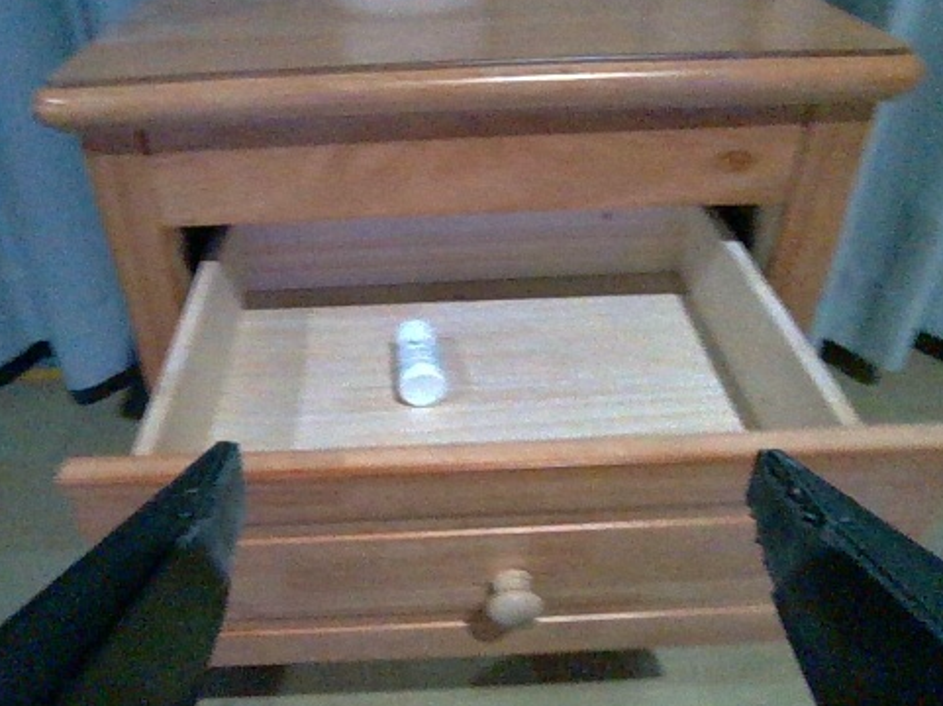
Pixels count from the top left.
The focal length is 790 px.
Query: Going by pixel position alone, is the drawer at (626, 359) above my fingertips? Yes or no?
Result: Yes.
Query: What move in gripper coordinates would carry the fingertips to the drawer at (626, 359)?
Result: 12.4 cm right, 21.3 cm down and 34.9 cm forward.
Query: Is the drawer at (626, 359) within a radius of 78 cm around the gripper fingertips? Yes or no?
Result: Yes.
